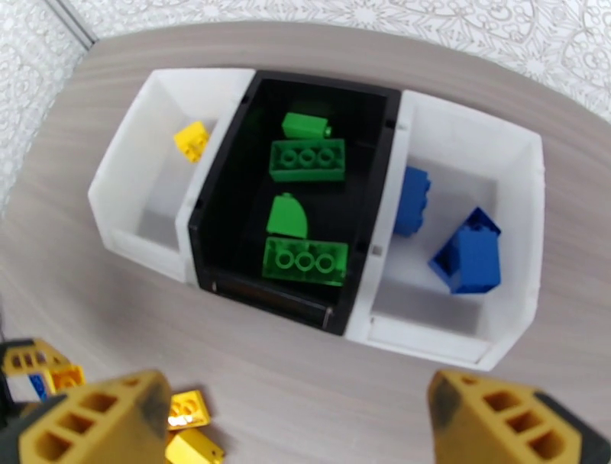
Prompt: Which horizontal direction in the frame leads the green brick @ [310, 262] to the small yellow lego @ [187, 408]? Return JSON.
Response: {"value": "left"}

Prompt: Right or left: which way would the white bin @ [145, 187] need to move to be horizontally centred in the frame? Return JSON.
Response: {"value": "right"}

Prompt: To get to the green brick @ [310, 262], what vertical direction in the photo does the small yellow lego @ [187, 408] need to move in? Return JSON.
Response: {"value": "up"}

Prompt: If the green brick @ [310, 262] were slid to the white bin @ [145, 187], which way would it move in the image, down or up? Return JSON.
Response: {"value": "up"}

